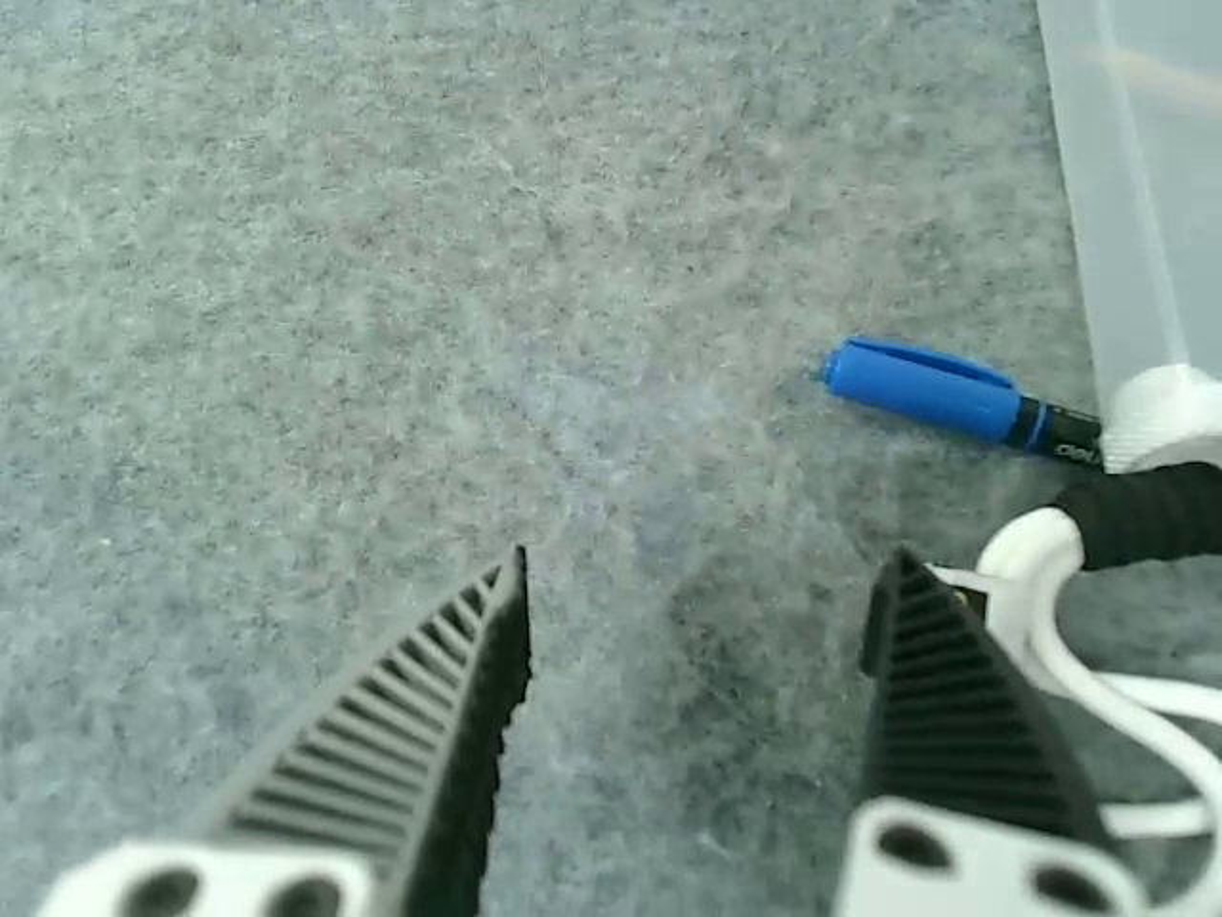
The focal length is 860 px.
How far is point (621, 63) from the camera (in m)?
0.22
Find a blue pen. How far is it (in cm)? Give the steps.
Pixel: (934, 394)
Endpoints: (957, 432), (976, 364)
Size in the image = sqrt((976 - 957)**2 + (432 - 364)**2) = 71 px
True size ~ 1.5 cm
Distance = focal length * true size / size in the image = 860 * 1.5 / 71 = 18.2 cm
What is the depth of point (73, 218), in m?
0.22
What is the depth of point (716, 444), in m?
0.18
